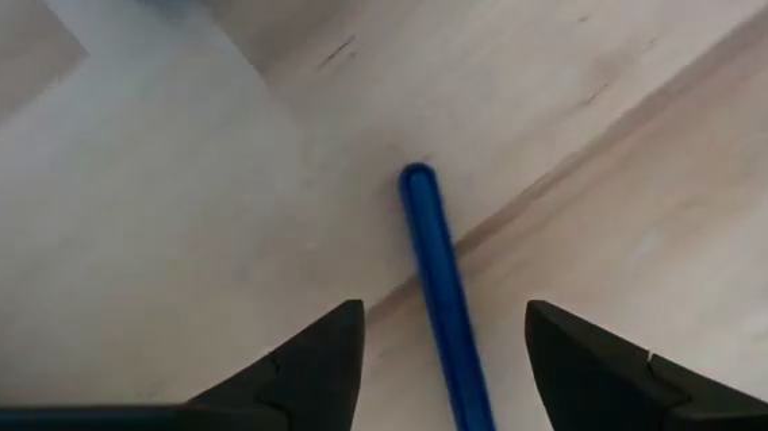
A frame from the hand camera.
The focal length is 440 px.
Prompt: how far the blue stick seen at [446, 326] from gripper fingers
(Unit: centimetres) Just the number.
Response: 0.5

